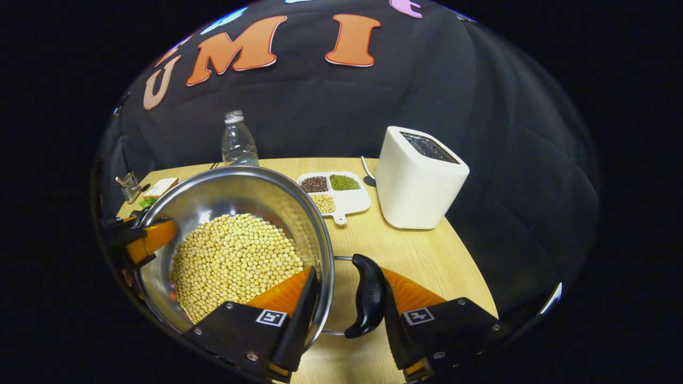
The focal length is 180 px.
Can you tell me which is farther away, the point at (417, 173) or the point at (372, 232)?
=> point at (372, 232)
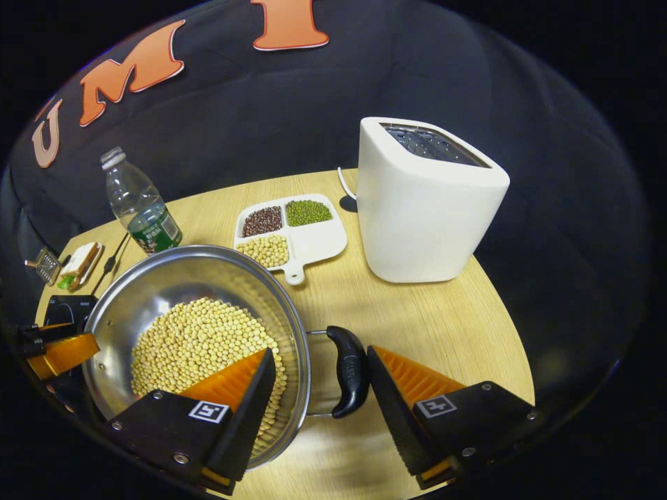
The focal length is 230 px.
Can you tell me which is farther away, the point at (464, 299) or the point at (456, 169)?
=> point at (464, 299)
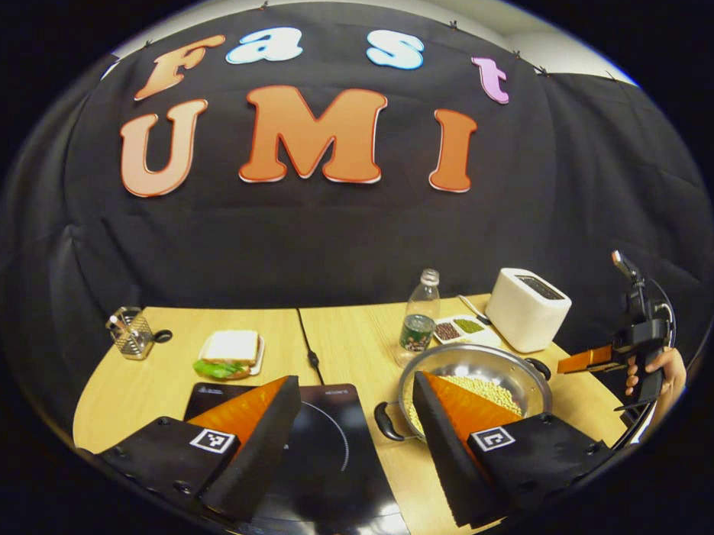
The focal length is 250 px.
Can you tell me which is farther away, the point at (161, 362) or the point at (270, 114)?
=> point at (270, 114)
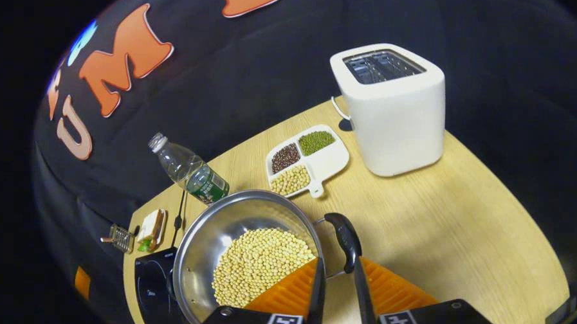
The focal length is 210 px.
Can you tell me which is farther away, the point at (265, 297) or the point at (238, 155)?
=> point at (238, 155)
